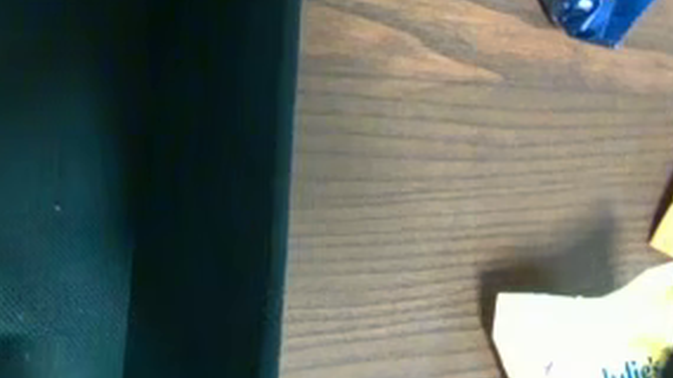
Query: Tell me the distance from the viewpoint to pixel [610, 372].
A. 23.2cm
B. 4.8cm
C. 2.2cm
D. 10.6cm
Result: A.
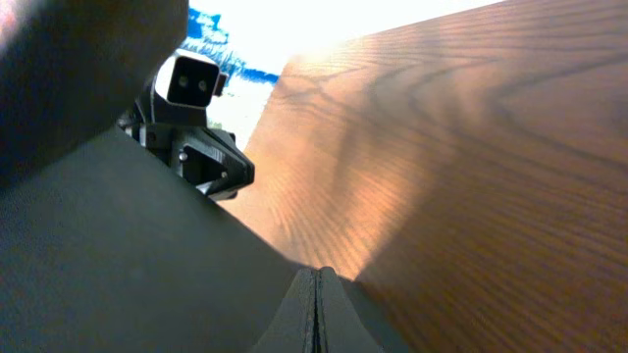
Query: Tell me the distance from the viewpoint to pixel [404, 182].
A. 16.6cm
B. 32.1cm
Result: B.
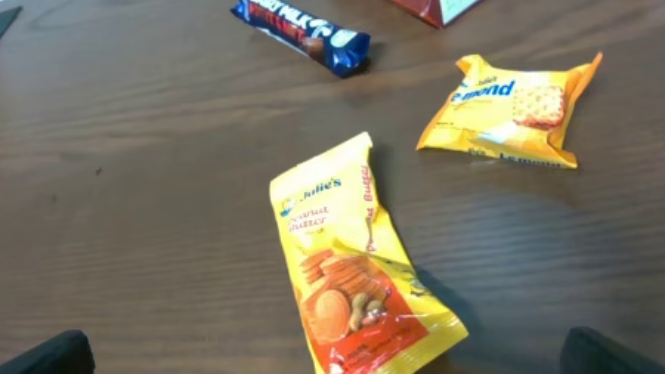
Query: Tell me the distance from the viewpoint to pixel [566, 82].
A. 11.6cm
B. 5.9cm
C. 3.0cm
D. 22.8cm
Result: D.
